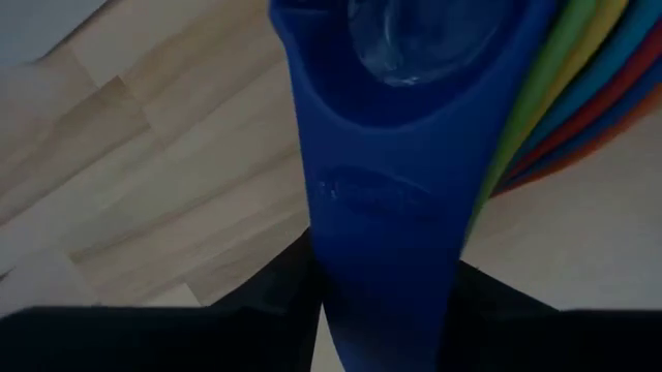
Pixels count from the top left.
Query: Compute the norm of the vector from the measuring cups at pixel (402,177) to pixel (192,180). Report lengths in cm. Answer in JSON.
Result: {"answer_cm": 11.6}
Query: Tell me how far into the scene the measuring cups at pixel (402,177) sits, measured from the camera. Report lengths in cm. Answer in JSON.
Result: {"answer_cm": 6.7}
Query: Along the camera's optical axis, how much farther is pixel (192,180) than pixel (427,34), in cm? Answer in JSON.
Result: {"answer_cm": 8.6}
